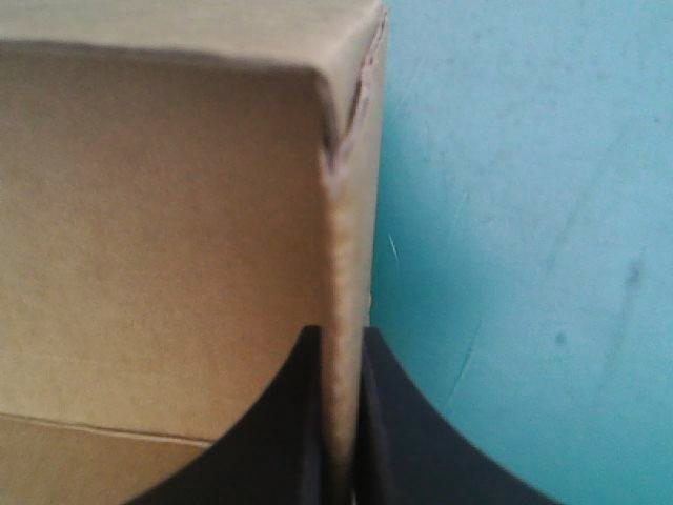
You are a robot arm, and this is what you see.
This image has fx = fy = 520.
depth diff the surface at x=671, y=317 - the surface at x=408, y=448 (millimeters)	126
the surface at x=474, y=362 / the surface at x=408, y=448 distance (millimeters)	147
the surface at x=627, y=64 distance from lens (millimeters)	196
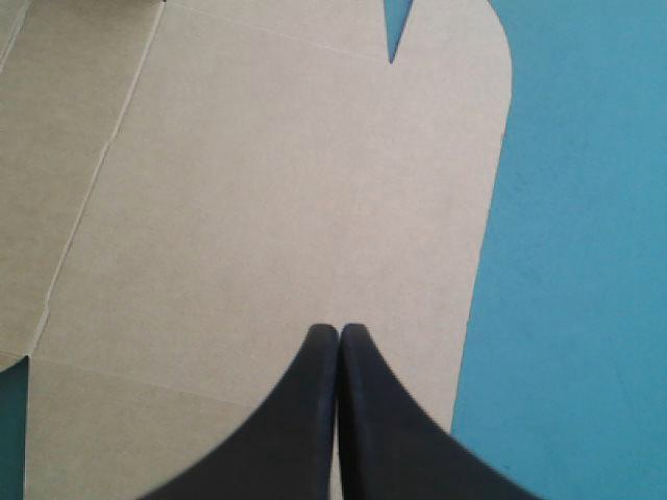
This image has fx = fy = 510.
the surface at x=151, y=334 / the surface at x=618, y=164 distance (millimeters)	372
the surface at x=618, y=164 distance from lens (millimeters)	409
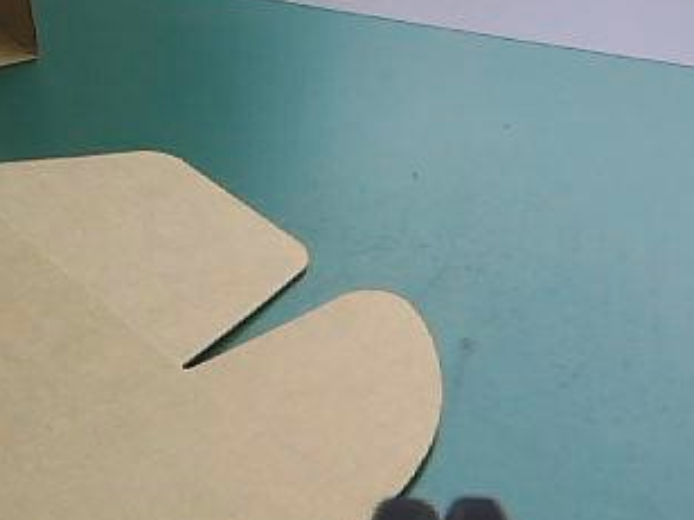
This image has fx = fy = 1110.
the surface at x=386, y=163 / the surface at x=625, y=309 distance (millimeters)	160
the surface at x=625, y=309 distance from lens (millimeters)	491
